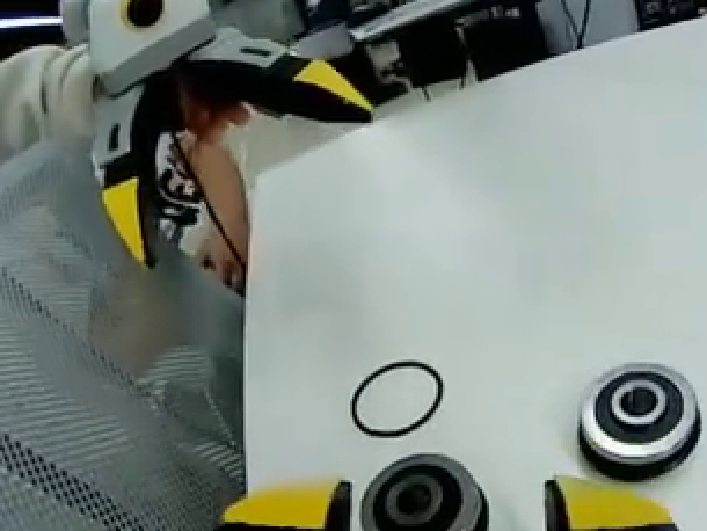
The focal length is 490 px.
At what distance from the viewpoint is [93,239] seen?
278 millimetres

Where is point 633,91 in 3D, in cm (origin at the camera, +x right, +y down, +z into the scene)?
(26.8, -17.1, 40.0)

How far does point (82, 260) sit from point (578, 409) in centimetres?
26.9

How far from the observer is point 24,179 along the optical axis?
252 millimetres

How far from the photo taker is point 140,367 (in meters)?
0.249

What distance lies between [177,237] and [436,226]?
1.746ft

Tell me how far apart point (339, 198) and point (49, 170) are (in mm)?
250

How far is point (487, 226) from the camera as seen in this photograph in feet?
0.999

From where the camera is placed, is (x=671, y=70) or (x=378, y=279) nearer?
(x=378, y=279)

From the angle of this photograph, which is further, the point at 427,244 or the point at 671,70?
the point at 671,70

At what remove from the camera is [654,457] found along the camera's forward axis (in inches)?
4.93

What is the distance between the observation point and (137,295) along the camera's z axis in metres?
0.285

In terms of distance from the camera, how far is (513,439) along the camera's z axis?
17.3cm

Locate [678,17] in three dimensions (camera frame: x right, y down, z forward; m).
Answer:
(1.390, -1.109, 1.615)

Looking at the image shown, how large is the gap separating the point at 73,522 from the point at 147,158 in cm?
18.3

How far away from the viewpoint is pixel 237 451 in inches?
10.25

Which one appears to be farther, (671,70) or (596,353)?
(671,70)
